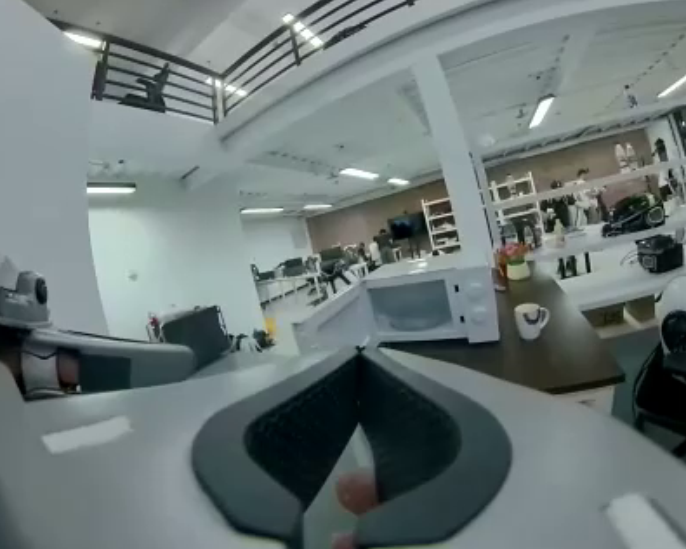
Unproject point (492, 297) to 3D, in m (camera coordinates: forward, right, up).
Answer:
(0.668, 0.410, -0.076)

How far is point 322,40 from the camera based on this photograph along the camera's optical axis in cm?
197.6

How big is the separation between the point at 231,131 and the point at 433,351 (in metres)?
2.842

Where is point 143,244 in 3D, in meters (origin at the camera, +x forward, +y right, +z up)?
(2.962, -2.559, 0.296)

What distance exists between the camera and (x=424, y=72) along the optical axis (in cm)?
143.6

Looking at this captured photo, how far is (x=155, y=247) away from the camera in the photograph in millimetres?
3099

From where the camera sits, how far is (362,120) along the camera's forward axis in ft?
9.040

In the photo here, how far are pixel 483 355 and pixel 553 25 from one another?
2144mm

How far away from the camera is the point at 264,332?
13.690 feet

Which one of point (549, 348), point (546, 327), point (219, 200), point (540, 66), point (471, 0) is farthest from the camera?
point (219, 200)

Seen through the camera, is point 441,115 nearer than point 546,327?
No

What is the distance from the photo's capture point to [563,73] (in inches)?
67.66

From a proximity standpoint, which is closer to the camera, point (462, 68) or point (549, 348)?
point (549, 348)

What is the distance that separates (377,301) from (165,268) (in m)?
3.382

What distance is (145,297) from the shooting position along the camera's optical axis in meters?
2.956

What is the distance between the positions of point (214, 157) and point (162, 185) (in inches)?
47.14

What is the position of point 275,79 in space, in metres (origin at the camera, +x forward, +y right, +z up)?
(2.338, -0.786, 2.078)

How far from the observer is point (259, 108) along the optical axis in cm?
214.1

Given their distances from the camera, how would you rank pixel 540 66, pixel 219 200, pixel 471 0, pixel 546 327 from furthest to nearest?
pixel 219 200 > pixel 540 66 > pixel 471 0 > pixel 546 327

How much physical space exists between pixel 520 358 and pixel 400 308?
40.5cm

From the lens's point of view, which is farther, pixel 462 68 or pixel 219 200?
pixel 219 200

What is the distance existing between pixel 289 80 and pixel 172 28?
2827 millimetres

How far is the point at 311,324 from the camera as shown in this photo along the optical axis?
0.628m
